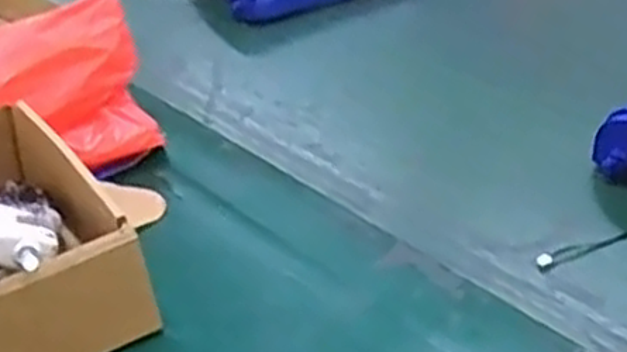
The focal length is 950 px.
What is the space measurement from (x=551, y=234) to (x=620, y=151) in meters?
0.077

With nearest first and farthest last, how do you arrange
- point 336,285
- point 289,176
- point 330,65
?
1. point 336,285
2. point 289,176
3. point 330,65

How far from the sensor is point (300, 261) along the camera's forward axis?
596mm

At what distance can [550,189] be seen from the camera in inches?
25.44

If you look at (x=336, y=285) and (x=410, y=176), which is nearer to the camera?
(x=336, y=285)

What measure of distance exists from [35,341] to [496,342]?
24.4 centimetres

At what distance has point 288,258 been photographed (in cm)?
60.0

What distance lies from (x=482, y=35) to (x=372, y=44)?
0.328ft

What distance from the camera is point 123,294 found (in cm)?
52.7

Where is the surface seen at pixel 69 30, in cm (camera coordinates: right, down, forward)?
(-16.6, -10.0, 66.9)

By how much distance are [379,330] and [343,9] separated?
0.466 metres

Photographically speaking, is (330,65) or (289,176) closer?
(289,176)

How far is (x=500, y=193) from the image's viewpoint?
64.9cm

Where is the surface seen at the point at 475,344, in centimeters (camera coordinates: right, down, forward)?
(8.8, 9.2, 51.4)

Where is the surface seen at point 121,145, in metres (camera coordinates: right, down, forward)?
(-0.135, -0.021, 0.688)

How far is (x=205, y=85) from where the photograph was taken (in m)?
0.802

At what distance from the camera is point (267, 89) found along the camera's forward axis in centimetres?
80.2

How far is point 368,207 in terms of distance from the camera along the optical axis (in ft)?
2.106

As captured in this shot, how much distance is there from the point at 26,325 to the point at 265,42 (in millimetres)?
442

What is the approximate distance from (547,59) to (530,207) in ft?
0.740

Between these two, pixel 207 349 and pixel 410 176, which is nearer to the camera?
pixel 207 349

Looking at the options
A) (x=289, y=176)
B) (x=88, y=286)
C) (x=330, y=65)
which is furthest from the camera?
(x=330, y=65)

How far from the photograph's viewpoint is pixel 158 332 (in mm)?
544
